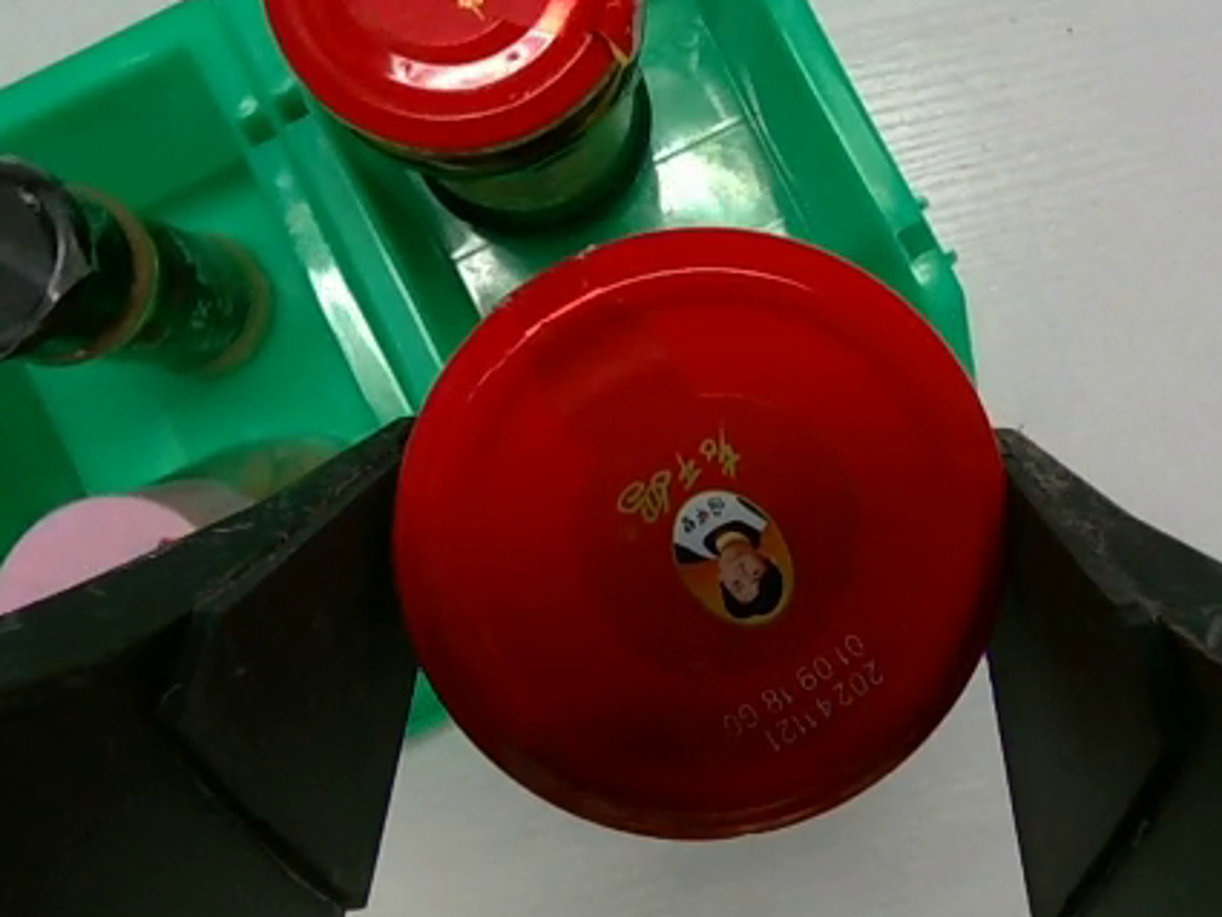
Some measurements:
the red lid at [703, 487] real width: 63 mm
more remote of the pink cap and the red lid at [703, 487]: the pink cap
